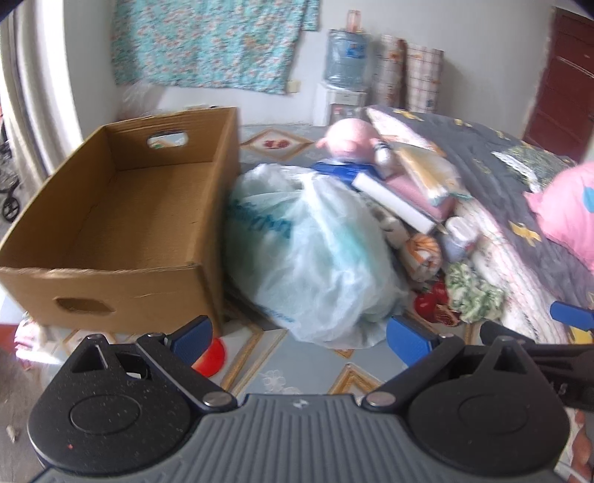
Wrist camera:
The photo places the full white plastic bag near x=312, y=253 at a depth of 23 centimetres.
From the look of it, the surface at x=325, y=179 is 29 centimetres from the camera.
Subtracting the depth of the pink folded cloth near x=417, y=195 from that of the surface at x=273, y=71 gives 121 centimetres.
Relative to the camera, the empty cardboard box near x=123, y=223 sits at a depth of 38 centimetres.
